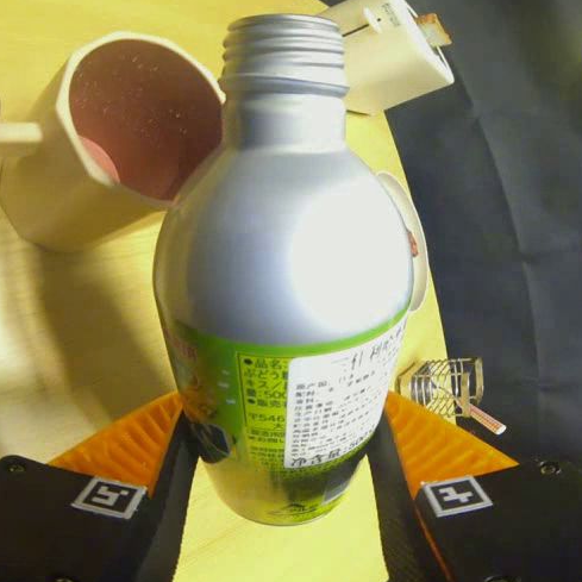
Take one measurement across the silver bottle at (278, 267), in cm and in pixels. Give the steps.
Physical size: about 5.8 cm
Opposite edges: (157, 244), (409, 292)
Size in the image = sqrt((409 - 157)^2 + (292 - 244)^2) = 257 px
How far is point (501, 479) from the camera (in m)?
0.066
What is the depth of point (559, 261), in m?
0.620
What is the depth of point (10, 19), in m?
0.213
